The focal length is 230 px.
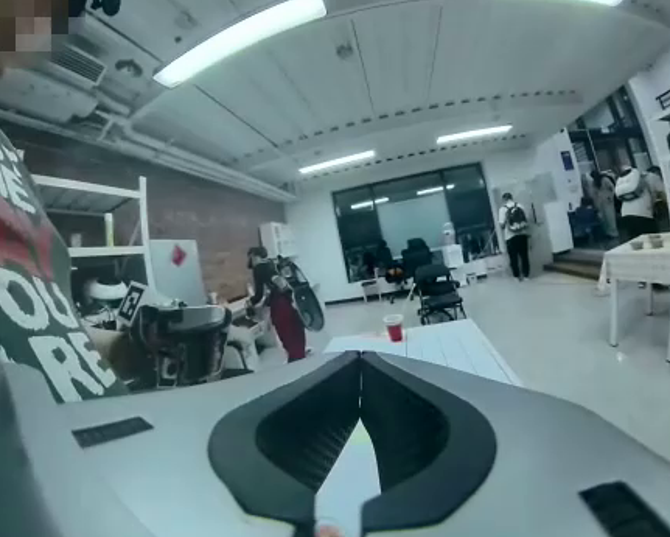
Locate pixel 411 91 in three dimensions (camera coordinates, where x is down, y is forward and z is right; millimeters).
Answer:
(-2097, 2219, 866)

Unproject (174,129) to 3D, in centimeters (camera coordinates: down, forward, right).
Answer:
(-153.6, 224.1, -193.6)

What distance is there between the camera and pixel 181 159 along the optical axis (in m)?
2.283

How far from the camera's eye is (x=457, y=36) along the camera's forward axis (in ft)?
4.345

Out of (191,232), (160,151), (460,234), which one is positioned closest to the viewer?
(160,151)

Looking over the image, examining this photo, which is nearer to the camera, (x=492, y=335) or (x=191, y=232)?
(x=492, y=335)

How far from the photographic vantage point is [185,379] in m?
0.317

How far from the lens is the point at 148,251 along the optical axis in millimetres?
1585

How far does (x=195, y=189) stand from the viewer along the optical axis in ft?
9.435

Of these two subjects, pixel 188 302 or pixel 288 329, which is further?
pixel 288 329

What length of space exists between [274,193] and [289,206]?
62.3 centimetres

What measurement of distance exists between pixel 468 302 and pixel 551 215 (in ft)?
8.662

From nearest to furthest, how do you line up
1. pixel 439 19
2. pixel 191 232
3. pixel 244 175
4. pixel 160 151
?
1. pixel 439 19
2. pixel 160 151
3. pixel 191 232
4. pixel 244 175

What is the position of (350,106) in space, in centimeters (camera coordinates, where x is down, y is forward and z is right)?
(-197.5, 247.6, 14.8)

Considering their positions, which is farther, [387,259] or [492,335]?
[387,259]

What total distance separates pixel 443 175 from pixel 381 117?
2175 mm

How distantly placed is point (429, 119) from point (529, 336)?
2.966 meters

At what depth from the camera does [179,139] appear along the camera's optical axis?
2449 millimetres

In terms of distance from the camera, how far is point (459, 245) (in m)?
4.095

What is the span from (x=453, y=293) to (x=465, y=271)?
2064mm

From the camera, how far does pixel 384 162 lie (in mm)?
4391

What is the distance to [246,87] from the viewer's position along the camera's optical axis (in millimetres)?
1876

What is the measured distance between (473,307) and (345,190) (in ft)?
10.614
